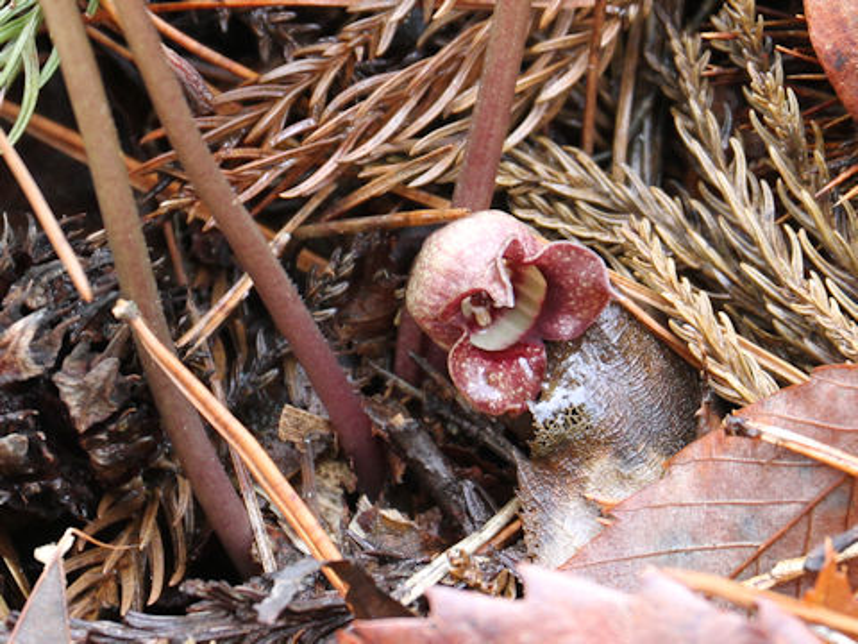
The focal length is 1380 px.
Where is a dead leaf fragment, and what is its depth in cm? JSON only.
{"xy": [601, 430], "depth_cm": 12.8}
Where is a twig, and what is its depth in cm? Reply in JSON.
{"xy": [238, 442], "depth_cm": 11.6}
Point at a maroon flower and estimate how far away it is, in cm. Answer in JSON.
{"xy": [503, 303], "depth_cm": 12.2}
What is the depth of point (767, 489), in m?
0.115
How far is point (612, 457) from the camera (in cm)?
12.8
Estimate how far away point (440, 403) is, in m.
0.135
